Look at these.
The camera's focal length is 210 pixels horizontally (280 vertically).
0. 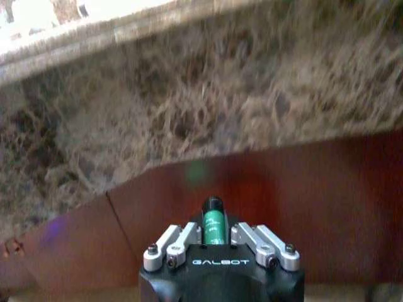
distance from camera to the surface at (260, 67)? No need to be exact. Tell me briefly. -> Somewhere near 226 millimeters.
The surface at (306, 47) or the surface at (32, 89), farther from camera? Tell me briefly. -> The farther one is the surface at (32, 89).
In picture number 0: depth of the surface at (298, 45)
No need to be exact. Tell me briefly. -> 214 millimeters from the camera.
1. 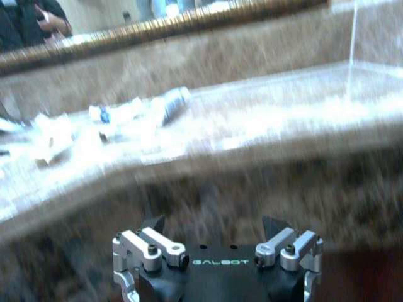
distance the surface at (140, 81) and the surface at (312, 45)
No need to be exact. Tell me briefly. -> 490 millimeters
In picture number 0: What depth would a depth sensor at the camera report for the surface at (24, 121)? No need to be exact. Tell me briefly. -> Its depth is about 294 millimeters.
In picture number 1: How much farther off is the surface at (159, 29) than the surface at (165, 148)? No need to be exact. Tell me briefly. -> The surface at (159, 29) is 217 millimeters farther back.
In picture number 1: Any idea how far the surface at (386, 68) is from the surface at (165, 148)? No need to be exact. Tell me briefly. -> Roughly 567 millimeters.
